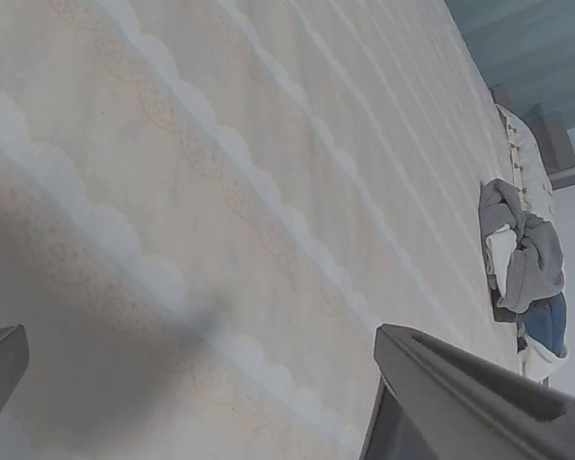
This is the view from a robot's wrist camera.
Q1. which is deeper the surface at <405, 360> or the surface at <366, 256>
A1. the surface at <366, 256>

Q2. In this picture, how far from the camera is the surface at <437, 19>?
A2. about 82.1 centimetres

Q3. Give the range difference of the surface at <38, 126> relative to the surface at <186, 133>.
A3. about -5.4 centimetres

